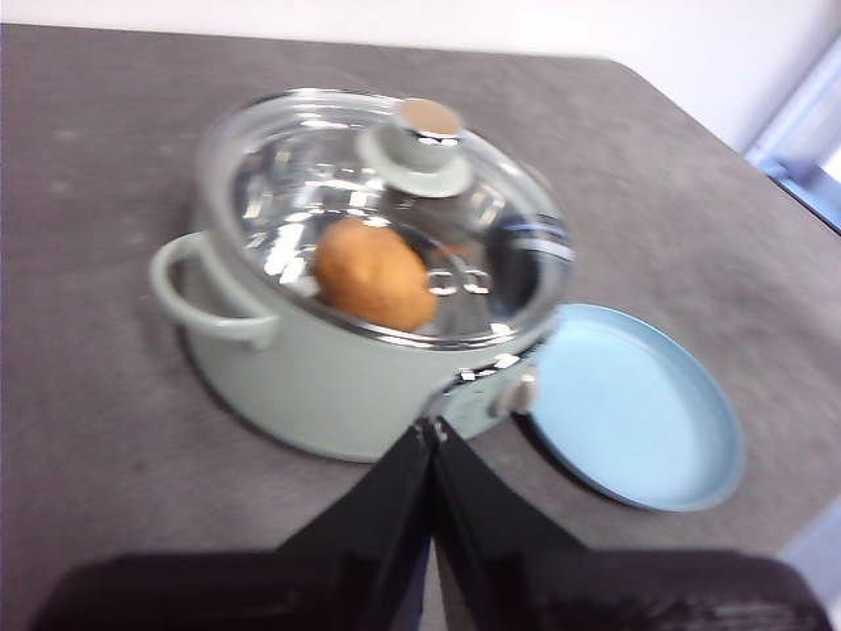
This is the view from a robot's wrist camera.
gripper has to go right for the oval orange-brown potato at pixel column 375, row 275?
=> No.
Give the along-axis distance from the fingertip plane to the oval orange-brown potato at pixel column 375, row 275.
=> Moving straight along its axis, the tool tip reaches the level of the oval orange-brown potato at pixel column 375, row 275 after 249 millimeters.
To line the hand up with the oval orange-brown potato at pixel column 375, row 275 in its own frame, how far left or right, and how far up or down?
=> In the gripper's frame, pointing the fingers straight at the oval orange-brown potato at pixel column 375, row 275 calls for a shift of 35 millimeters to the left and 37 millimeters down.
